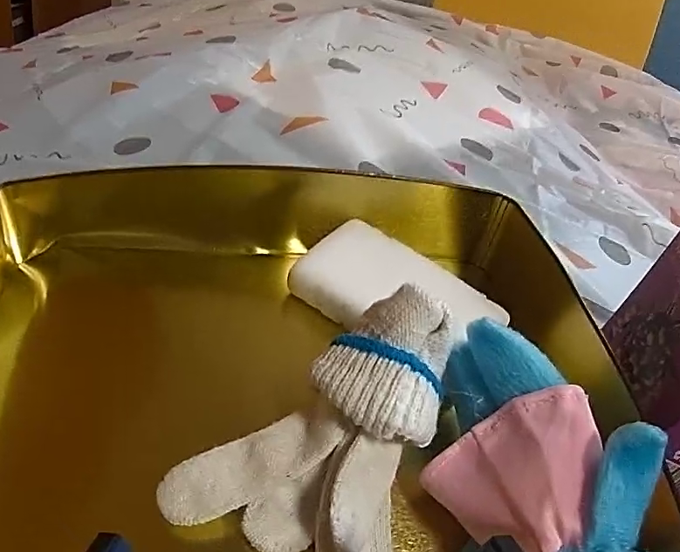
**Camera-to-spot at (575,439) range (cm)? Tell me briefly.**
Looks like 16.4 cm.

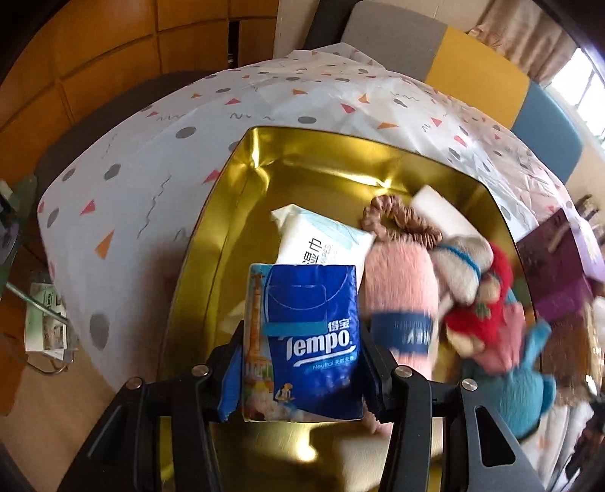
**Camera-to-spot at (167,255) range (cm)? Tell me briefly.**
Looks like 17.1 cm.

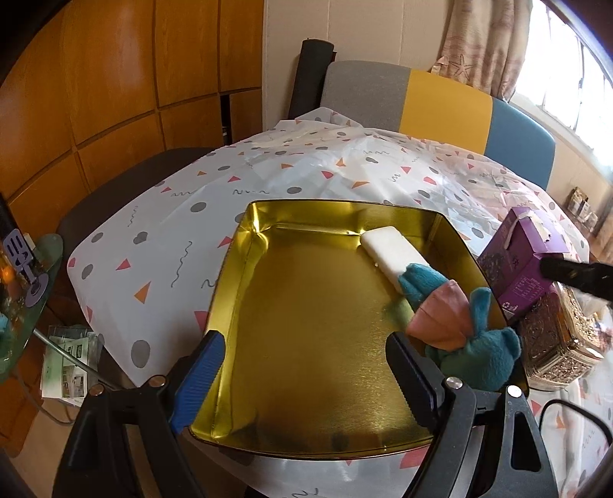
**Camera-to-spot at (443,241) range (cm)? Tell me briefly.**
Looks like 29.4 cm.

